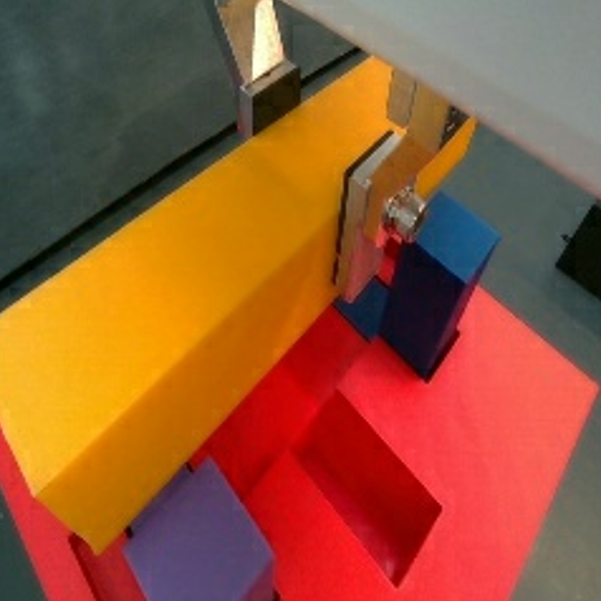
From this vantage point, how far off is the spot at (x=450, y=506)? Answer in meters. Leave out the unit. 0.170
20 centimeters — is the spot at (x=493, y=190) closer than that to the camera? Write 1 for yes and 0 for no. 0
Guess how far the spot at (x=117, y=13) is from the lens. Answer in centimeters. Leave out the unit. 30.9
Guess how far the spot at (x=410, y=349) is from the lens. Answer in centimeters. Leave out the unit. 19.7
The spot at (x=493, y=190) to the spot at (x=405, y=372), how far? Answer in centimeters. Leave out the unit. 22.5
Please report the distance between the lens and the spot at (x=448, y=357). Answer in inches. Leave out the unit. 8.1
